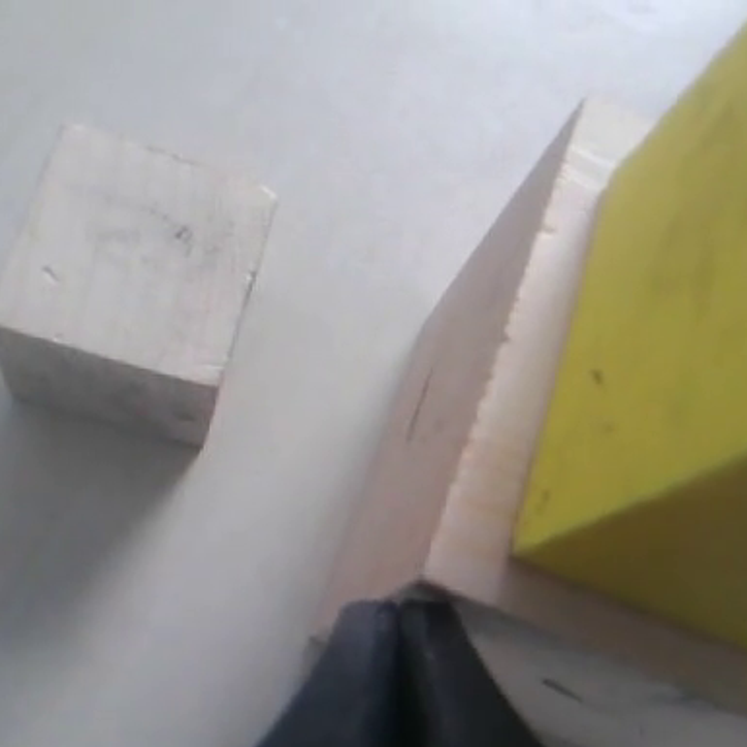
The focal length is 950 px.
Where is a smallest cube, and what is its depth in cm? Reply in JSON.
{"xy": [117, 307], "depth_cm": 15.8}
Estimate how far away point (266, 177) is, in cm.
21.6
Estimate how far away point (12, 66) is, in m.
0.208
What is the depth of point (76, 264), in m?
0.158
